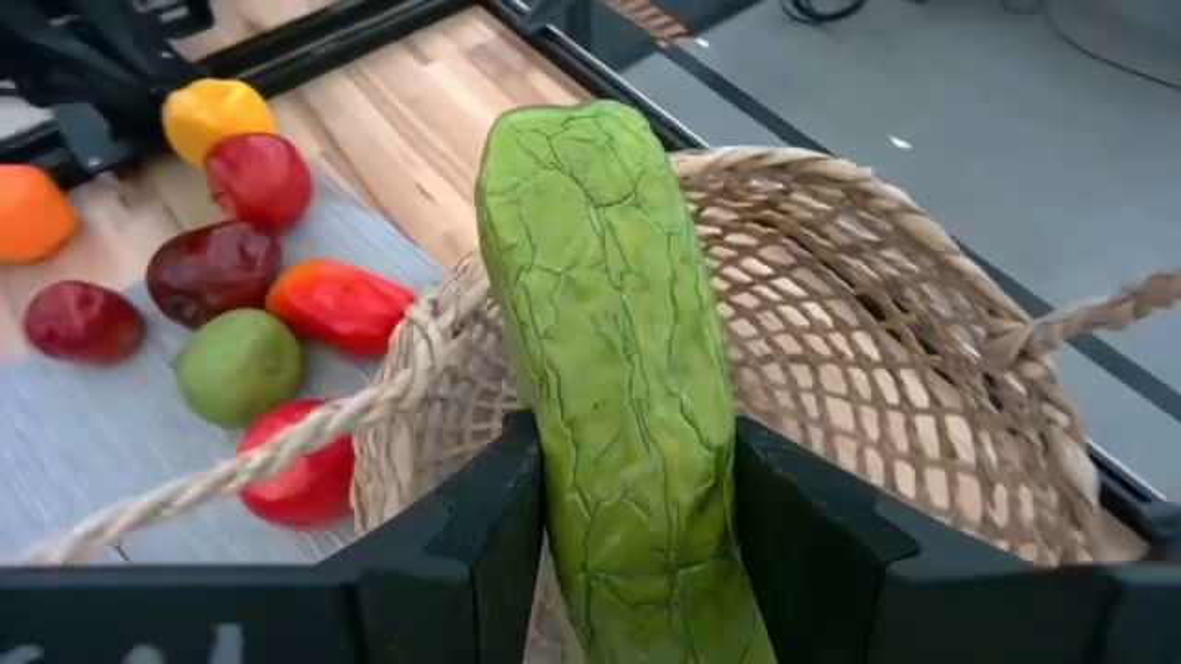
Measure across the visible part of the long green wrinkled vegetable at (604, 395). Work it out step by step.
Physical span ≈ 3.1 cm
Edge pixels: (533, 412), (725, 367)
Span in pixels = √((725 − 533)² + (412 − 367)²) = 197 px
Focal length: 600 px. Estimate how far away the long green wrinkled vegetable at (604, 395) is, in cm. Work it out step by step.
Distance from the camera = focal length × physical span ÷ span in pixels = 600 × 3.1 ÷ 197 = 9.4 cm
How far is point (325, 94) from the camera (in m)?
0.604
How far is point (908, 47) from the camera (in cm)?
199.9
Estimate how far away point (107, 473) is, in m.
0.407
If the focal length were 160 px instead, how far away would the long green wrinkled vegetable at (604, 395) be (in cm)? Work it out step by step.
Distance from the camera = focal length × physical span ÷ span in pixels = 160 × 3.1 ÷ 197 = 2.5 cm
